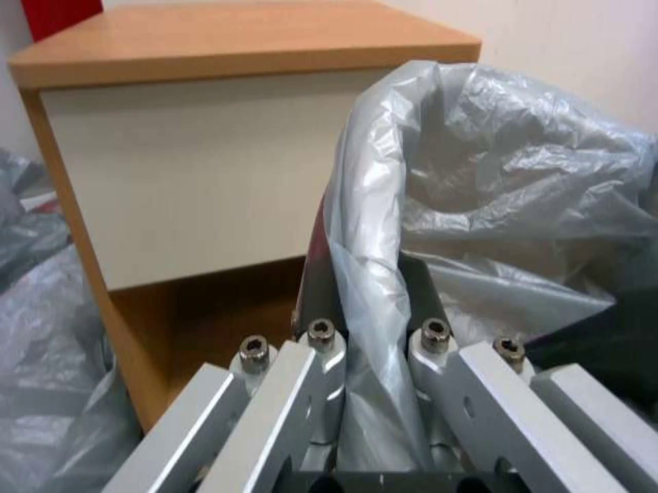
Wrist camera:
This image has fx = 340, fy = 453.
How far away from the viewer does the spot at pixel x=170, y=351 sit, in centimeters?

52.0cm

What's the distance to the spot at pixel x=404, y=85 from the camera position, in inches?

4.5in

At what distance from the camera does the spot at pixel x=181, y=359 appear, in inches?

20.8in

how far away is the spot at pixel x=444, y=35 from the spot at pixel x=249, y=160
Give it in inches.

8.1in

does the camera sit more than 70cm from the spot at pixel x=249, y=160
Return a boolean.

false

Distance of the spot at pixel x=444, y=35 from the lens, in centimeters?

32.0cm

